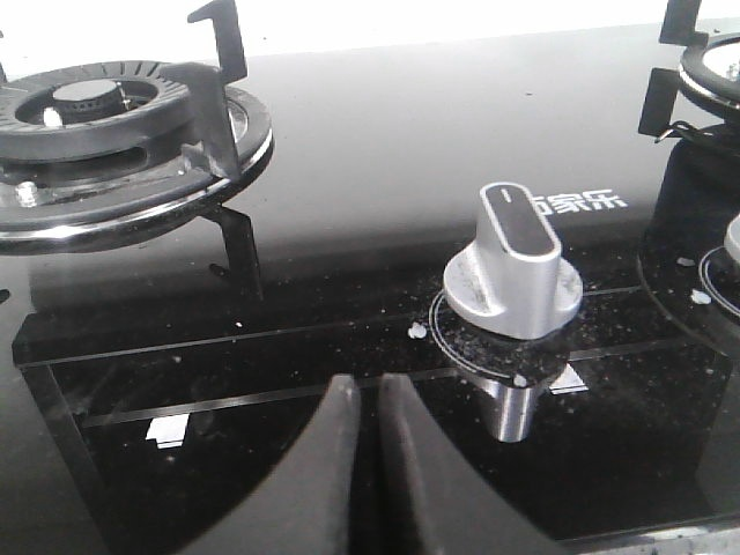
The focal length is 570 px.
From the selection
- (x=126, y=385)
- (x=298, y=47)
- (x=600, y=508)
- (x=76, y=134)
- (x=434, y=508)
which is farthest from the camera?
(x=298, y=47)

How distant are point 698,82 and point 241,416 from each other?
330 mm

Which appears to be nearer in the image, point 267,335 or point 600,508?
point 600,508

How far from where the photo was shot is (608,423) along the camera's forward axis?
15.6cm

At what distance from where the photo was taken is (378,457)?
0.093 m

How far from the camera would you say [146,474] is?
0.493 ft

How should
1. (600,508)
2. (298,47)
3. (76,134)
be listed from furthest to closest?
(298,47), (76,134), (600,508)

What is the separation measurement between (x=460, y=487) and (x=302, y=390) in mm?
109

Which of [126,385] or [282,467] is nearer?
[282,467]

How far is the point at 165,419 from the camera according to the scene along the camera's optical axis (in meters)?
0.165

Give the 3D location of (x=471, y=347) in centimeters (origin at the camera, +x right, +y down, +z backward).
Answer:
(3.2, 3.0, -18.1)

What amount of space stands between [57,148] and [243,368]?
15.5 centimetres

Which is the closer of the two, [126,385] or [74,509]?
[74,509]

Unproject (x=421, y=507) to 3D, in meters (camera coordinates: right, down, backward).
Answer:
(0.006, 0.029, -0.065)

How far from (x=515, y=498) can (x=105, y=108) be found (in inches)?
10.56

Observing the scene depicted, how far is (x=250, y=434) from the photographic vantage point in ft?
0.522

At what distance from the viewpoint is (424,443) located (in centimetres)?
7.9

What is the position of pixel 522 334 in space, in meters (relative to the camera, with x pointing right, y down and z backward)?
(0.045, 0.024, -0.170)

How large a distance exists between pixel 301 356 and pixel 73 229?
13.0cm

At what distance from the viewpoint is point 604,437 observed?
15.3 centimetres

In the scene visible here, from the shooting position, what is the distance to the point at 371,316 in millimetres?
197

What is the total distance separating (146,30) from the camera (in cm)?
52.8

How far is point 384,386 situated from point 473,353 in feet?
0.272
